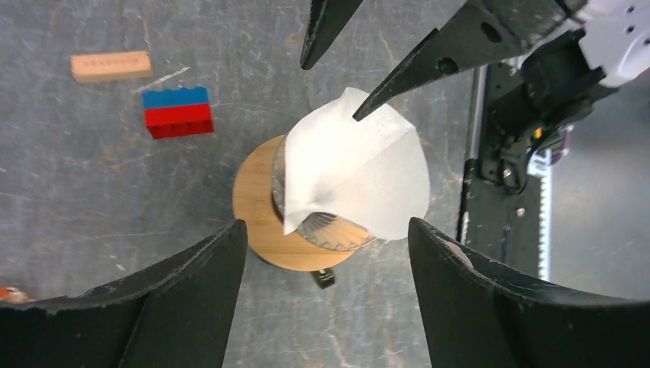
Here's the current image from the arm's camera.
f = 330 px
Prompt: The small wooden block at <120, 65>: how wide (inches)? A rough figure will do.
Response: 1 inch, roughly.

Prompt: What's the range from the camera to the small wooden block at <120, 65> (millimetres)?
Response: Estimated at 356 millimetres.

